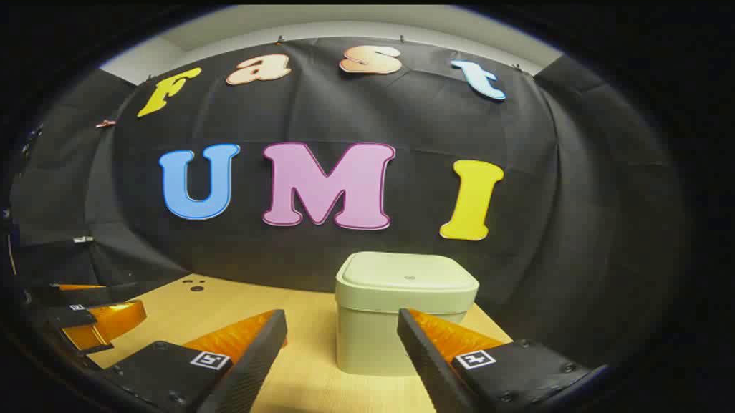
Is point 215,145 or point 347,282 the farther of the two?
point 215,145

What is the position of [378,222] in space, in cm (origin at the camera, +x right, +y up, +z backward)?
(3.1, -4.9, -60.5)

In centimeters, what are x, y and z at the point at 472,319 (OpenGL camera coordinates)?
(37.0, -39.9, -55.8)

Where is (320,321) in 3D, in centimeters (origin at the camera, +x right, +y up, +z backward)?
(-12.8, -36.8, -52.5)

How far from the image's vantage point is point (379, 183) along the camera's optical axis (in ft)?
1.903

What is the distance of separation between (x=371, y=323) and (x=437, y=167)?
1.590 feet

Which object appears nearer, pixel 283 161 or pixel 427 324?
pixel 427 324

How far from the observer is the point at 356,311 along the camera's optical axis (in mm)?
265

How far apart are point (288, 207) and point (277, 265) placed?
221 mm

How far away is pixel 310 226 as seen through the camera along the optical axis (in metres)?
0.595

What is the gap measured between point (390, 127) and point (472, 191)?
0.315 m

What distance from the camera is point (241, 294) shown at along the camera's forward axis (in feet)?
1.946

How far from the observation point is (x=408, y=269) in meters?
0.343

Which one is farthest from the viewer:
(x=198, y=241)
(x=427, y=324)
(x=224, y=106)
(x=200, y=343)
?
(x=198, y=241)

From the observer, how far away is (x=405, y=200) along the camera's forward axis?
59.5 cm

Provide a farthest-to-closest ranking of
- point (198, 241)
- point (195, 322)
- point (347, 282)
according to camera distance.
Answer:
1. point (198, 241)
2. point (195, 322)
3. point (347, 282)

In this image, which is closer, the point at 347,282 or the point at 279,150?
the point at 347,282

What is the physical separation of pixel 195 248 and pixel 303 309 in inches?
18.75

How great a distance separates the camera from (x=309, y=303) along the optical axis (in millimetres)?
617

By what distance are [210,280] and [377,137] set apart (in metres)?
0.832

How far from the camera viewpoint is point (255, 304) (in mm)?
554

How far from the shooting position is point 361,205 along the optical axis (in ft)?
1.938

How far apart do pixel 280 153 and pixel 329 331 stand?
1.853ft
